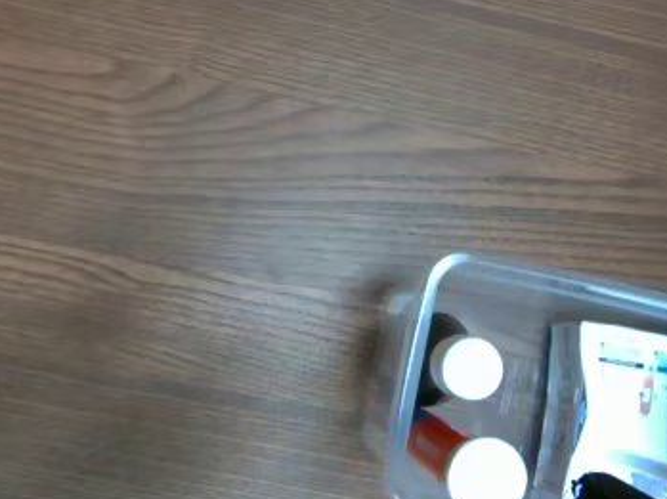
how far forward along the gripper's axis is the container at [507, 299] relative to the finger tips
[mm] 292 millimeters
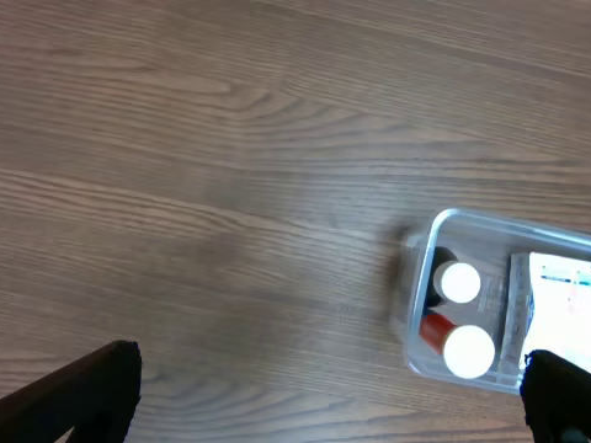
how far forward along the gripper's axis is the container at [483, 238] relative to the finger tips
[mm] 293 millimeters
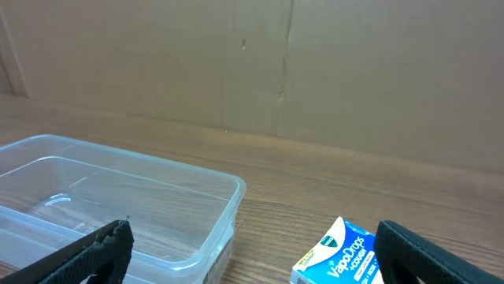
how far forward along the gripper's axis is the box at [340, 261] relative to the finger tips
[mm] 125 millimeters
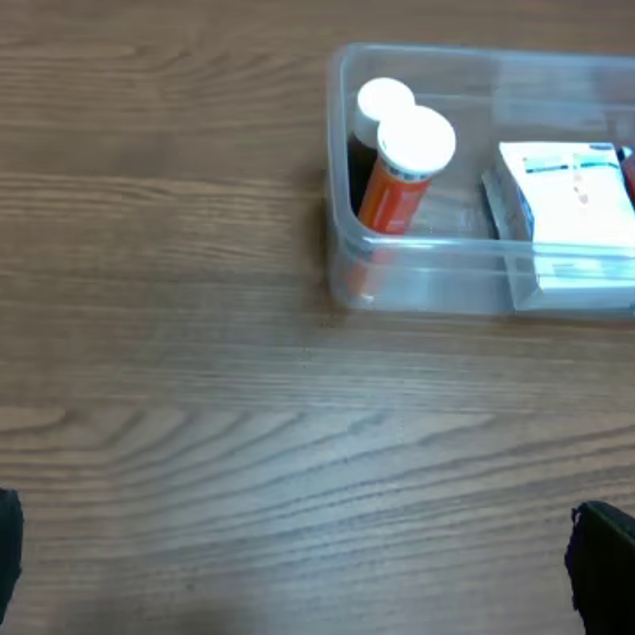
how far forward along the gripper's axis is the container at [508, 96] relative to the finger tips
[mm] 306 millimeters
